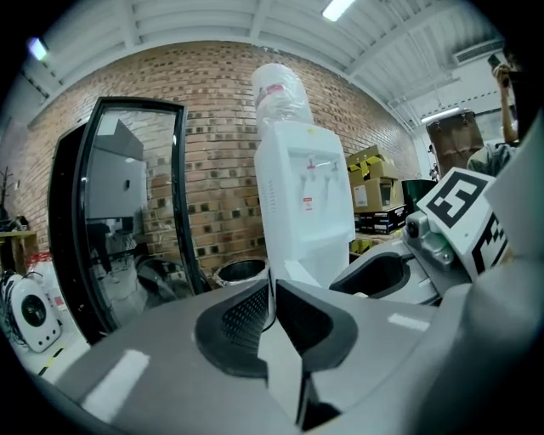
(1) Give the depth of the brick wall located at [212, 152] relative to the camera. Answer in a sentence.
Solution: The z-distance from the camera to the brick wall located at [212, 152] is 66.7cm.
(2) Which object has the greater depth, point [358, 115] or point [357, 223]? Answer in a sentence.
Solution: As for point [358, 115] and point [357, 223], the farther away is point [358, 115].
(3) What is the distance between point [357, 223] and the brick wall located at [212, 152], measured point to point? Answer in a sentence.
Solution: Measured in 3D, the distance from point [357, 223] to the brick wall located at [212, 152] is 116.0cm.
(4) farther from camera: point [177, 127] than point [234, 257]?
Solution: No.
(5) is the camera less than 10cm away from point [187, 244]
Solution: No.
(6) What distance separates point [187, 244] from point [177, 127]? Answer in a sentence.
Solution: Point [177, 127] lies at a distance from point [187, 244] of about 43.0cm.
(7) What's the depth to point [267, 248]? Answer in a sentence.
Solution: Measured from the camera, point [267, 248] is 61.0cm away.
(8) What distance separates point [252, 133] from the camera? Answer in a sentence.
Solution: Relative to the camera, point [252, 133] sits at a depth of 74.5cm.
